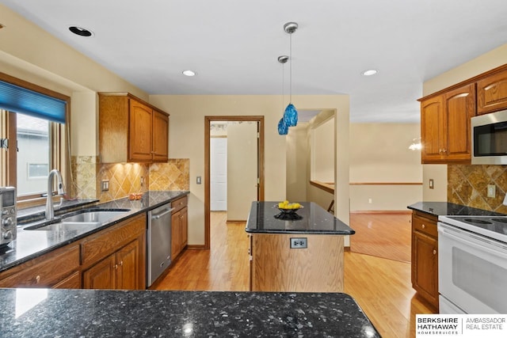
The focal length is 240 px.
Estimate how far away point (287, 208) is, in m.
2.078
